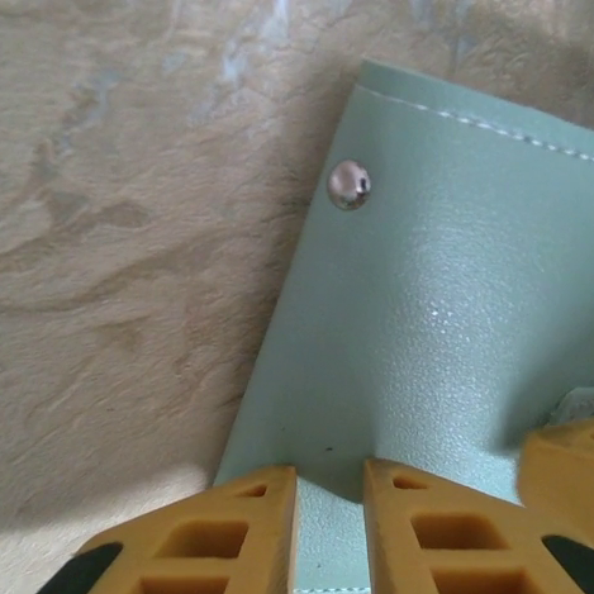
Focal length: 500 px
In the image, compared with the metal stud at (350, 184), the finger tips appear lower.
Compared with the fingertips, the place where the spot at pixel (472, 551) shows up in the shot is lower.
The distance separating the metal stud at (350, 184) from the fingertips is 0.056m.
